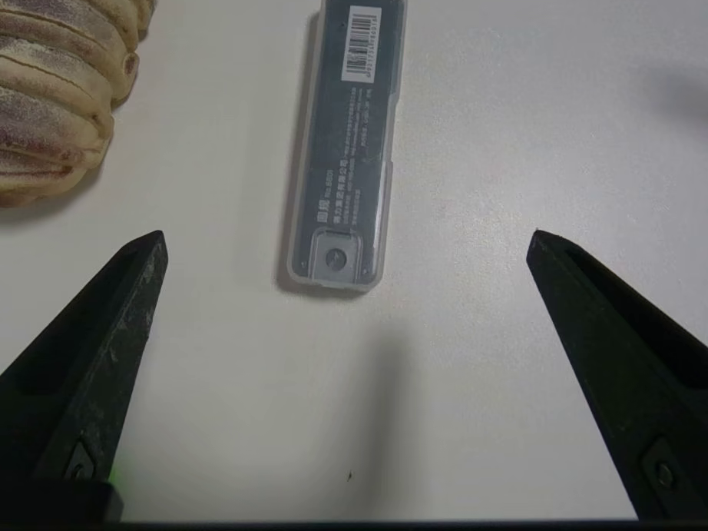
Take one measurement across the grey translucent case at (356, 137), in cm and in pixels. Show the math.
Physical span ≈ 3.4 cm
Endpoints: (304, 133), (392, 141)
Span in the image = √((392 - 304)² + (141 - 133)²) = 88 px
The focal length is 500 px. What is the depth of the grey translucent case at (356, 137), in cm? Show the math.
Depth = focal length × physical span / span in the image = 500 × 3.4 / 88 = 19.3 cm
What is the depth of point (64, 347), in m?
0.084
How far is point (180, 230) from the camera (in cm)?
20.1
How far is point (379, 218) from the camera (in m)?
0.184
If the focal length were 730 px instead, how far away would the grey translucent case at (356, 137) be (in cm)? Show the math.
Depth = focal length × physical span / span in the image = 730 × 3.4 / 88 = 28.2 cm
